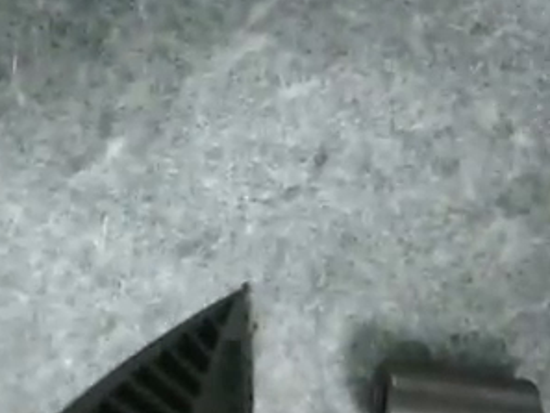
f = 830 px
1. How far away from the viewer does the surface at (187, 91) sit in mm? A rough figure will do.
The surface at (187, 91) appears at a camera distance of 182 millimetres.
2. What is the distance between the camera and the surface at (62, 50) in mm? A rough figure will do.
Seen from the camera, the surface at (62, 50) lies at a depth of 180 millimetres.
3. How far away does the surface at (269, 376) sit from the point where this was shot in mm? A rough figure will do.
From the viewpoint of this photo, the surface at (269, 376) is 187 millimetres away.
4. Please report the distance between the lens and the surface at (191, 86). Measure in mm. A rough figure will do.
The surface at (191, 86) lies at roughly 182 millimetres from the camera.
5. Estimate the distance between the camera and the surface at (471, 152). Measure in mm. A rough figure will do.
From where the picture was taken, the surface at (471, 152) is about 187 millimetres away.
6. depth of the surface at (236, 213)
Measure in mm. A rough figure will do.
The z-distance from the camera to the surface at (236, 213) is 184 millimetres.
